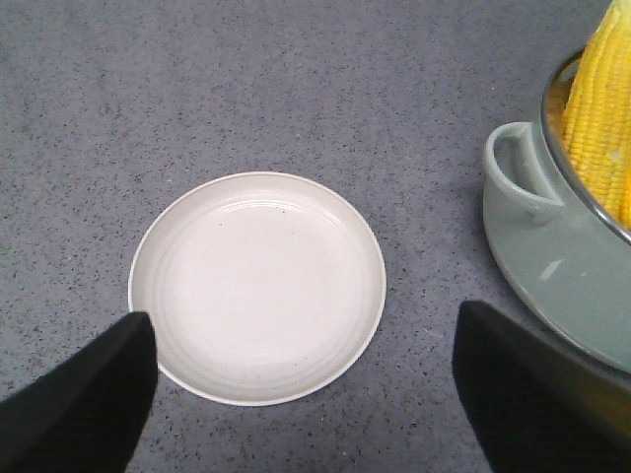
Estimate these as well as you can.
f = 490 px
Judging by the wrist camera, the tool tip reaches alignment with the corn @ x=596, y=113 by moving up.
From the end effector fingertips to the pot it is 25.9 cm.
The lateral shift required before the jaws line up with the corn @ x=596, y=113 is 20.2 cm to the right.
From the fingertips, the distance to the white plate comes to 27.8 cm.
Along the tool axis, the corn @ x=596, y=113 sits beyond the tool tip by 22.9 cm.
